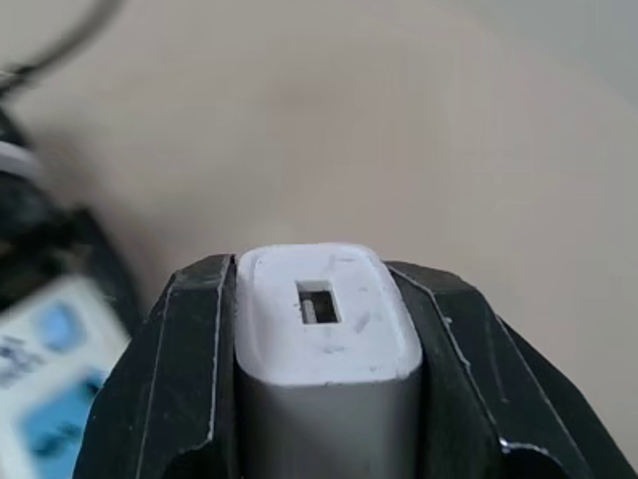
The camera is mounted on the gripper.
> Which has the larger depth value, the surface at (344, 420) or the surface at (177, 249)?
The surface at (177, 249) is the more distant one.
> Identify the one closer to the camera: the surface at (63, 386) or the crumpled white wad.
I can't answer that: there isn't a crumpled white wad in the photo.
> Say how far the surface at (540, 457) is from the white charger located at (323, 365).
Somewhere around 2.3 centimetres.
